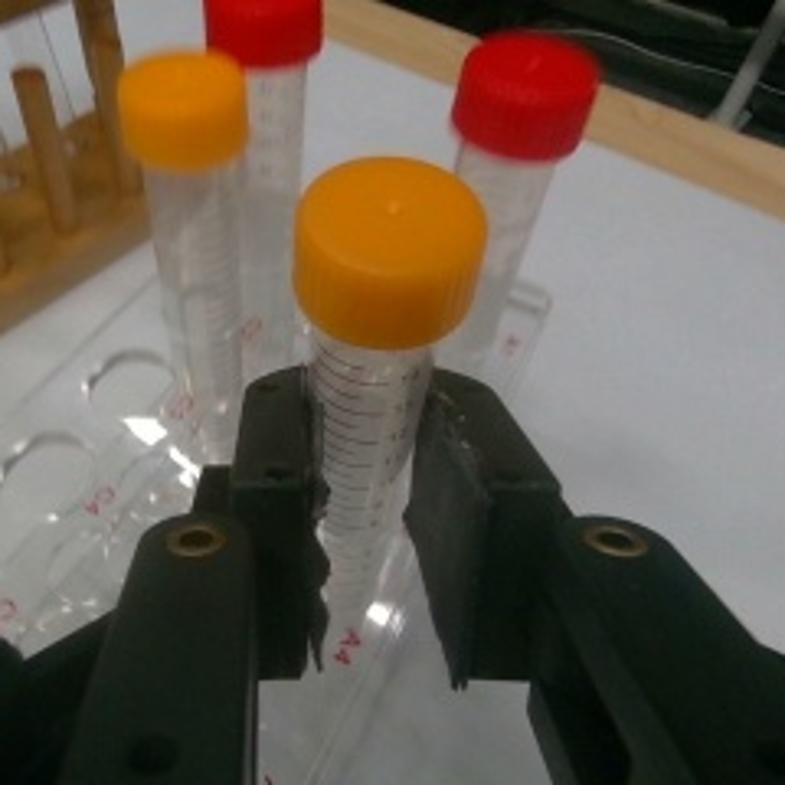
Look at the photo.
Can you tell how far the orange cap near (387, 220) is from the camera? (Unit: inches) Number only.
2.5
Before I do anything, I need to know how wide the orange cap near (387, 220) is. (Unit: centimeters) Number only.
1.7
